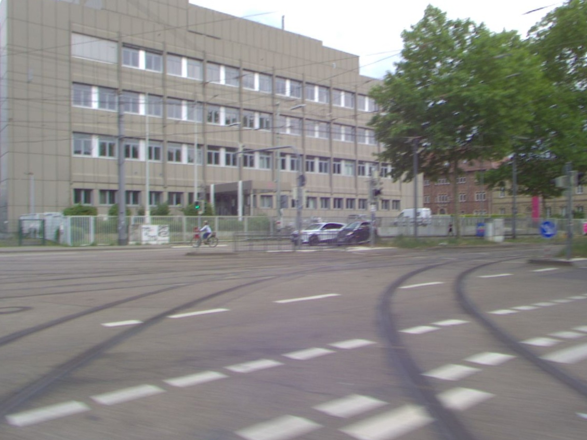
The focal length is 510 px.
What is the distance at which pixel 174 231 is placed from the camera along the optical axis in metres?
42.7

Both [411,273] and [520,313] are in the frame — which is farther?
[411,273]

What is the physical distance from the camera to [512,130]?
34109 millimetres

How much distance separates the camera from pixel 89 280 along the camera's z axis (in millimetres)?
13823

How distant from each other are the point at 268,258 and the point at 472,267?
346 inches

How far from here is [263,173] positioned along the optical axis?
62.9 m

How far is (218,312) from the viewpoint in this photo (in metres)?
8.68

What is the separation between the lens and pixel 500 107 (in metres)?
28.5

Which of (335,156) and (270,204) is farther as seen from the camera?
(335,156)

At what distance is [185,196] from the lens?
5695cm

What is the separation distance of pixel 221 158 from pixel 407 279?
4817 centimetres

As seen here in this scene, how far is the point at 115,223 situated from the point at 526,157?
33.3 metres

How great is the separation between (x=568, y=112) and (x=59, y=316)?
39615mm

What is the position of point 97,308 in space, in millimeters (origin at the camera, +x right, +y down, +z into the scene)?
(-3511, 1530, 9376)

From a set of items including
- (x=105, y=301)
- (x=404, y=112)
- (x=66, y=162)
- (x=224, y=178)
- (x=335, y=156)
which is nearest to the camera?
(x=105, y=301)

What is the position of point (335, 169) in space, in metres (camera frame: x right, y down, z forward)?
(6.36, -7.23, 76.13)

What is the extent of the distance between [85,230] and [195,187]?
23.6m

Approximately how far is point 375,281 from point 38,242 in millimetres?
30634

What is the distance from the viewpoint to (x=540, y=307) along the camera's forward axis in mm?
9061

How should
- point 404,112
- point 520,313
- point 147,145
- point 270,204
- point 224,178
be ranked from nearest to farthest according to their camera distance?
1. point 520,313
2. point 404,112
3. point 147,145
4. point 224,178
5. point 270,204

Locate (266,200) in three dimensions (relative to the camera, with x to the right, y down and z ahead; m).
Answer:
(-3.32, -2.38, 63.60)

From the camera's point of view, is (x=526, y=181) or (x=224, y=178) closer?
(x=526, y=181)

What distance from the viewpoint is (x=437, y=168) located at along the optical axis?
36.5 metres
